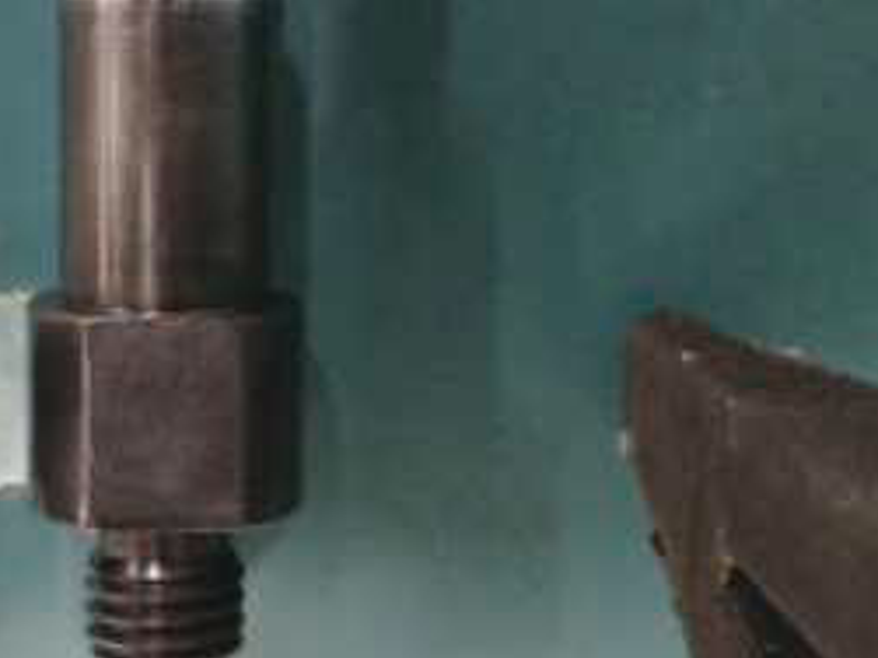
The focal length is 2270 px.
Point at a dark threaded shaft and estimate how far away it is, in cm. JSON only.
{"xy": [166, 589], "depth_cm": 15.8}
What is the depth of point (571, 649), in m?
0.176
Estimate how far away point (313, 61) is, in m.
0.165
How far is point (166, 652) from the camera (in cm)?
15.8
